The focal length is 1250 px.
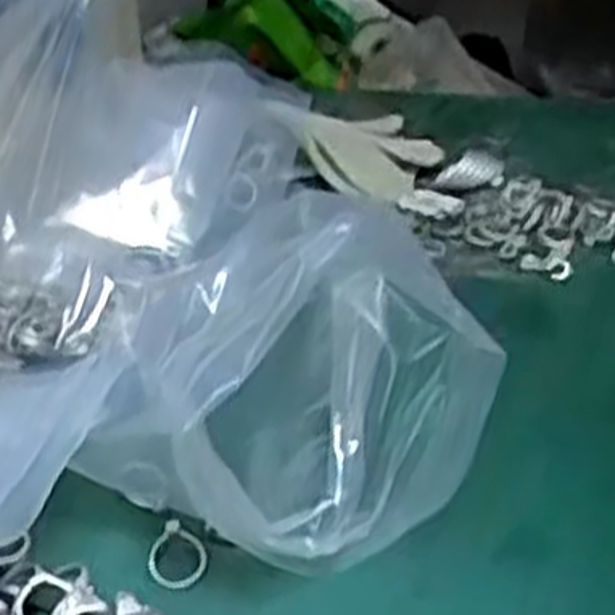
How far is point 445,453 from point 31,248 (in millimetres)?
307

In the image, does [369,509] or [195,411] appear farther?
[369,509]

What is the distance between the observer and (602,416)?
610mm

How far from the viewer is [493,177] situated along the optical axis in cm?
81.2

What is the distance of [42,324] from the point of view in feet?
2.245

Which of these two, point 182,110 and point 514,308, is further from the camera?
point 182,110

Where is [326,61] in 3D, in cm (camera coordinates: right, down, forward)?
(2.6, -36.3, 189.1)

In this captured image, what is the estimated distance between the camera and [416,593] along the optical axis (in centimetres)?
53.8

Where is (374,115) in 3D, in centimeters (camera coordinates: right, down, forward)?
(4.4, -12.9, 86.1)

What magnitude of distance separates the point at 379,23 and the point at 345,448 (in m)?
1.442

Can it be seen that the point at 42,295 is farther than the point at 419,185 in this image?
No

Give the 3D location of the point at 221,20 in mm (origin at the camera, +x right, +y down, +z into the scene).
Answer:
(-116, -383, 1690)

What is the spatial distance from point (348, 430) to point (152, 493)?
0.101m

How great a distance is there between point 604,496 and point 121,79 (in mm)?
428

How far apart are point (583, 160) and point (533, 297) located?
18.4 centimetres

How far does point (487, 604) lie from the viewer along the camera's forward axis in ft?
1.759

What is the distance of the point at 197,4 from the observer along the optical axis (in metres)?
2.090

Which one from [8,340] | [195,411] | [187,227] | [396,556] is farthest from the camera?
[187,227]

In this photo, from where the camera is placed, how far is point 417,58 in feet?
6.524

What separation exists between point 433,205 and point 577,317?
143mm

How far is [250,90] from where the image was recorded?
0.826 meters

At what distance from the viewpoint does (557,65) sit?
237.8 centimetres

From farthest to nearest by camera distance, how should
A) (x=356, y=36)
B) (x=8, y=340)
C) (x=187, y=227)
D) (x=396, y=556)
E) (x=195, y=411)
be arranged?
1. (x=356, y=36)
2. (x=187, y=227)
3. (x=8, y=340)
4. (x=396, y=556)
5. (x=195, y=411)
